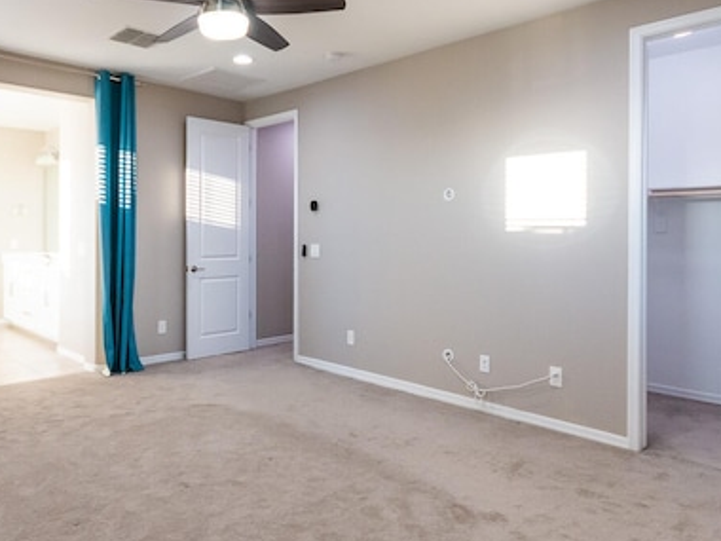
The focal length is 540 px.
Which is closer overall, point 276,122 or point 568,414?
point 568,414

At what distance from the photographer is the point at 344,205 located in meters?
5.12

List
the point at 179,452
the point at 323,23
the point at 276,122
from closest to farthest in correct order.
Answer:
the point at 179,452, the point at 323,23, the point at 276,122

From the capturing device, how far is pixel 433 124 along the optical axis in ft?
14.6

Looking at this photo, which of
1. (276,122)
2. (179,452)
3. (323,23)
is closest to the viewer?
(179,452)

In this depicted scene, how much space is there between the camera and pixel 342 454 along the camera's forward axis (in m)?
3.25

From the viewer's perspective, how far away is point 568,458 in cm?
336

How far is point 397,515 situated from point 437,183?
2.67 metres

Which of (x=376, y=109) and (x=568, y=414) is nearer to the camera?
(x=568, y=414)

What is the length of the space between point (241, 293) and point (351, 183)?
1.90 metres

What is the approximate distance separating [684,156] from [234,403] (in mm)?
4247

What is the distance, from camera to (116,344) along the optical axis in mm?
4855

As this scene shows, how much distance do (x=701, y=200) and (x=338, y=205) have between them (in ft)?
9.92

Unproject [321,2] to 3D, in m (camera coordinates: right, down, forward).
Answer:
(-0.20, -1.34, 2.65)

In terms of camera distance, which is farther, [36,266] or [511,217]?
[36,266]

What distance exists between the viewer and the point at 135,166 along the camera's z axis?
196 inches

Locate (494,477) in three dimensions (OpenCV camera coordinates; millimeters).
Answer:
(702, 1109, 3038)

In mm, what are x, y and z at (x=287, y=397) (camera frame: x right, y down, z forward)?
(-602, 1017, 4338)

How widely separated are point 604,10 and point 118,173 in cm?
410

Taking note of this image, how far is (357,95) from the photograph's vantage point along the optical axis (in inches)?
195

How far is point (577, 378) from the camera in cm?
376

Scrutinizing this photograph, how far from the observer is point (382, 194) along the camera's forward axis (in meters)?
4.83

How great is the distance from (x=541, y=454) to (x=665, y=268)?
7.95 feet
